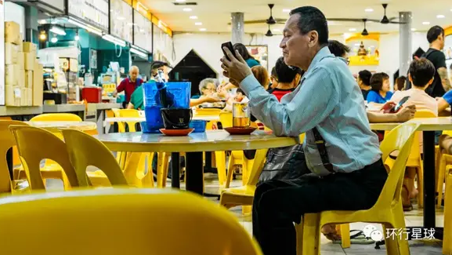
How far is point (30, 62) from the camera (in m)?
6.281
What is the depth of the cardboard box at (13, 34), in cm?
600.4
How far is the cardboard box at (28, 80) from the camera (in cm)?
623.0
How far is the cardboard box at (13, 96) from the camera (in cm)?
590.6
